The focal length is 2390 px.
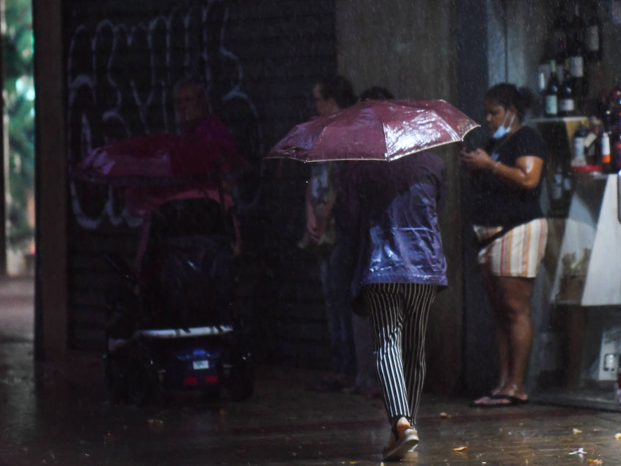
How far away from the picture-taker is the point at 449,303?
58.5 ft

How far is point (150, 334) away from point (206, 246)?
76cm

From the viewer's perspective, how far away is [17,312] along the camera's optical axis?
3340cm

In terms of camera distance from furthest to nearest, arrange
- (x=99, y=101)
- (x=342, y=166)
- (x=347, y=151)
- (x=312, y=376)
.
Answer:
(x=99, y=101) → (x=312, y=376) → (x=342, y=166) → (x=347, y=151)

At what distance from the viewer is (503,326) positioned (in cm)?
1675

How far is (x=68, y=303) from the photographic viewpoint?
2427 cm

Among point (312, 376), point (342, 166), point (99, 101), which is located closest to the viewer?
point (342, 166)

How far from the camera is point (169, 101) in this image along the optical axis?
22.7 metres

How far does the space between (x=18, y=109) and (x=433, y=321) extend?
28.3 meters

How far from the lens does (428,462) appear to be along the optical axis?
41.8 ft

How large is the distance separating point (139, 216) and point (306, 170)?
2533mm

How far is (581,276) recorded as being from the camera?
17.0m

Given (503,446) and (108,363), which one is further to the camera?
(108,363)

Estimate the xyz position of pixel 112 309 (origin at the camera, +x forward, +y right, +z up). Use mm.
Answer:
(16801, -1391, -534)

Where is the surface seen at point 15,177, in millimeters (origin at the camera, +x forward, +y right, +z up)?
(45827, -5643, 1058)

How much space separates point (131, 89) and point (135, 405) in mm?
6879

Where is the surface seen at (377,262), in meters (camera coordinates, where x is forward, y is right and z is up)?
(13.00, 0.37, -0.16)

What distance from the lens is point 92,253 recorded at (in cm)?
2395

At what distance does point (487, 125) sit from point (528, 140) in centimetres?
71

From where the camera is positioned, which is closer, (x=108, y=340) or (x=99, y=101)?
(x=108, y=340)

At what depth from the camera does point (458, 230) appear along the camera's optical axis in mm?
17644

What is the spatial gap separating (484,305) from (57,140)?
7281mm

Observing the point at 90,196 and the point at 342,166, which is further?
the point at 90,196
